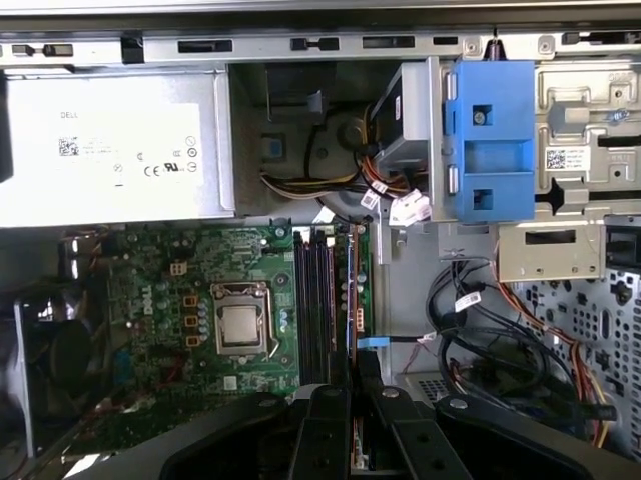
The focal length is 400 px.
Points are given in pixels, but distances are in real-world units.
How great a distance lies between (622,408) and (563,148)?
183mm

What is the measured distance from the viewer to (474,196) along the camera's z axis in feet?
0.68

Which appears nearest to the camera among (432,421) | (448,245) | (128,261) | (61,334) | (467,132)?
(432,421)

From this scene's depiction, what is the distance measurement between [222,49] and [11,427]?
9.43 inches

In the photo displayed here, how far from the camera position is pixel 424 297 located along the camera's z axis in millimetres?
382

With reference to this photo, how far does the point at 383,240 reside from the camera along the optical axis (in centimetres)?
36.4

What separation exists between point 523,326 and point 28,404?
39.1cm

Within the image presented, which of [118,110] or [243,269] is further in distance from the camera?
[243,269]

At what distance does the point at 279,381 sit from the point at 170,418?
0.320 feet

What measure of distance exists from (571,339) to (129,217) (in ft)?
1.08

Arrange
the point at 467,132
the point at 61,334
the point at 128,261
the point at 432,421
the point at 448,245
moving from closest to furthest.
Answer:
1. the point at 432,421
2. the point at 467,132
3. the point at 61,334
4. the point at 448,245
5. the point at 128,261

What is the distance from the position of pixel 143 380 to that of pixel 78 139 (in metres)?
0.24

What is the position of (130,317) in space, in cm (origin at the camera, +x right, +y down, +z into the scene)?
(-17.3, 6.7, 35.8)

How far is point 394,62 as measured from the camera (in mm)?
210

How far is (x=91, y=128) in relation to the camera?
207 millimetres

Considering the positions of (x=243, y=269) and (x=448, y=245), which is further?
(x=243, y=269)

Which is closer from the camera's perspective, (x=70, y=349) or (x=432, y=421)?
(x=432, y=421)

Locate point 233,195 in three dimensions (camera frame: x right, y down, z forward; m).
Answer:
(-0.047, -0.026, 0.213)

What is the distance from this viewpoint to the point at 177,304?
0.36 meters

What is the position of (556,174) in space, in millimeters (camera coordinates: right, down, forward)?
(129, -38, 214)

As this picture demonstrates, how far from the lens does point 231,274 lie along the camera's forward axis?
1.175ft

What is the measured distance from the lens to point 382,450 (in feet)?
0.33

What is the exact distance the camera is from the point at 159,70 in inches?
8.03
